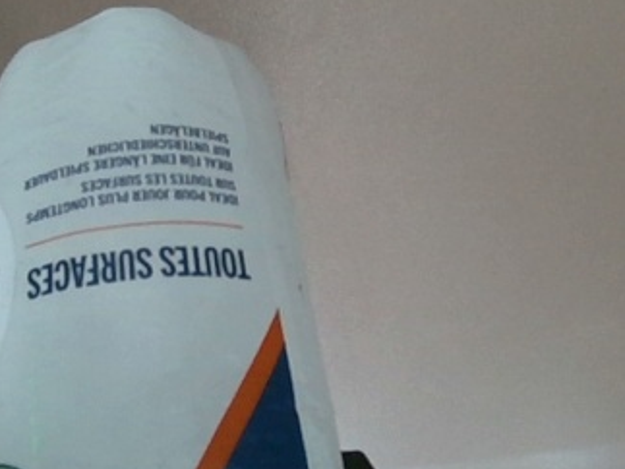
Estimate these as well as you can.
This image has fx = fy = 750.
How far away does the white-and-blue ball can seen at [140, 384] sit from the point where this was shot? 11.1 cm.
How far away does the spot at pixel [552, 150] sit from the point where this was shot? 33.4 cm.
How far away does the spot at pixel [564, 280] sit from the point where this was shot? 40.5 cm.
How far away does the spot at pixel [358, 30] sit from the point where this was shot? 27.3 cm.
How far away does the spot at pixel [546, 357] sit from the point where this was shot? 45.9 cm.
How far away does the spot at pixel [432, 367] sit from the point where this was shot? 44.7 cm.
